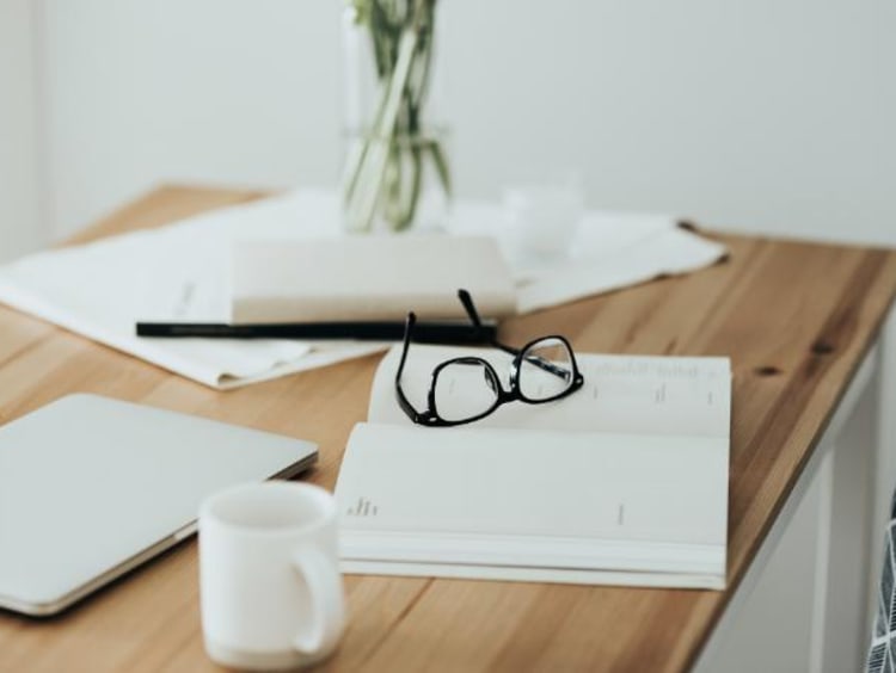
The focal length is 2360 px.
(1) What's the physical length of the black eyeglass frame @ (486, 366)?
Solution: 0.4ft.
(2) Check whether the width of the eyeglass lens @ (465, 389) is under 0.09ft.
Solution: No.
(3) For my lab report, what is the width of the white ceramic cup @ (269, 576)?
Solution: 0.3ft.
